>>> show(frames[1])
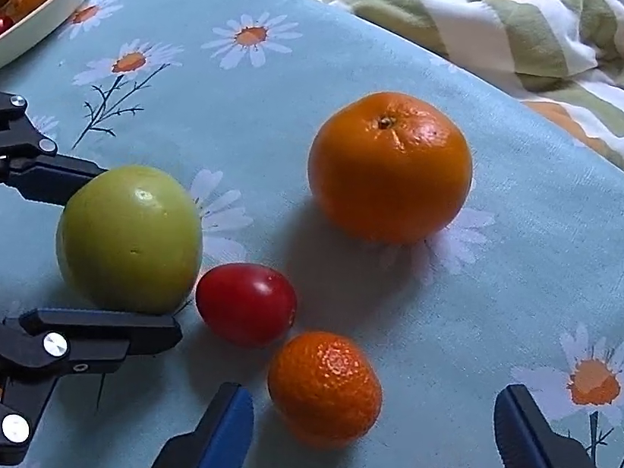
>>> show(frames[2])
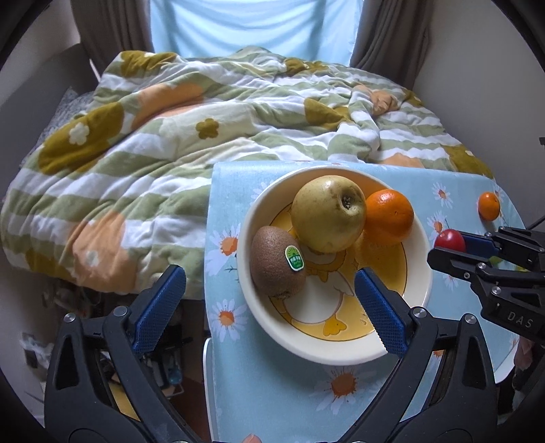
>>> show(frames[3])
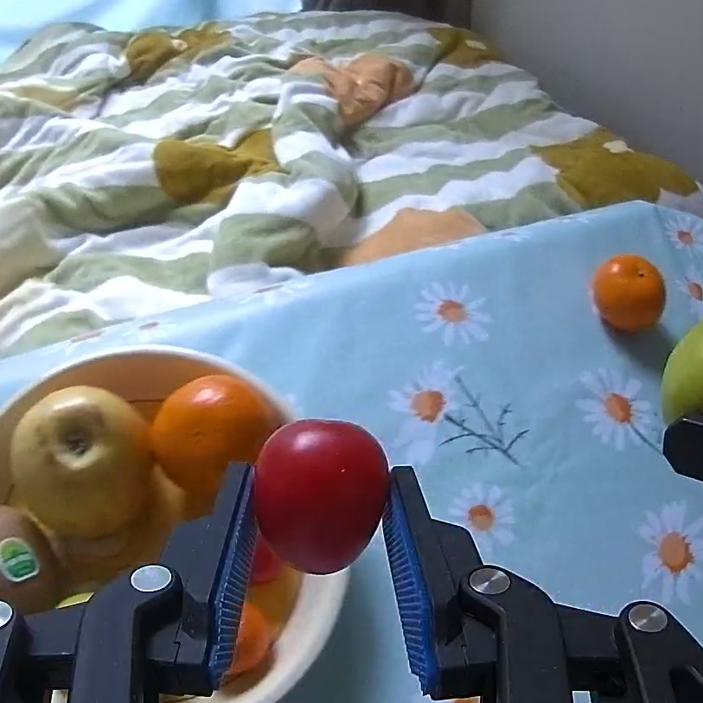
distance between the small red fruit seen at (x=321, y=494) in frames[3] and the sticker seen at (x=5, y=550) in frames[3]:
18 cm
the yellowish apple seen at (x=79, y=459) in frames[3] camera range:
21 cm
